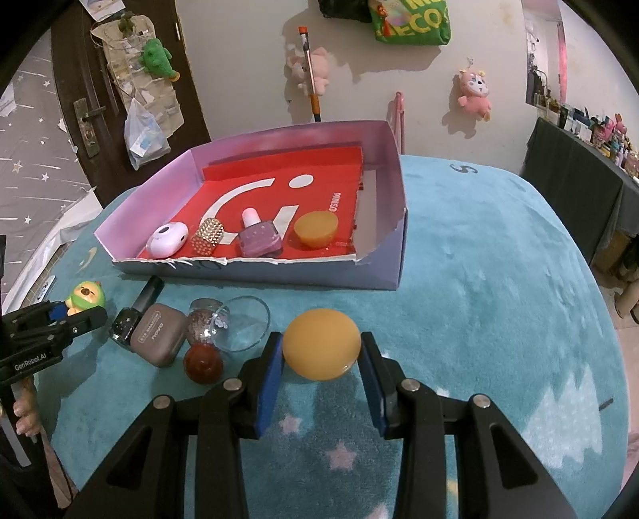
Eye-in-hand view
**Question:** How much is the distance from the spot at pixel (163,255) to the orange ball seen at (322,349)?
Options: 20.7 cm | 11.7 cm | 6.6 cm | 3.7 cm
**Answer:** 20.7 cm

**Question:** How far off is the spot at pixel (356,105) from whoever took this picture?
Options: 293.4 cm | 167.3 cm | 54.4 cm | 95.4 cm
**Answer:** 95.4 cm

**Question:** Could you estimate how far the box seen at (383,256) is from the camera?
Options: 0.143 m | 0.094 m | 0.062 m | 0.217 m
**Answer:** 0.143 m

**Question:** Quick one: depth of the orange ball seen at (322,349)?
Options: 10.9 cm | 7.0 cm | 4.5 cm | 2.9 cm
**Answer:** 10.9 cm

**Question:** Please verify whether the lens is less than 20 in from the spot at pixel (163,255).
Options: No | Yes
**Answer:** Yes

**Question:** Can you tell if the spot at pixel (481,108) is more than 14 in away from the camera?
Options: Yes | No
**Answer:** Yes

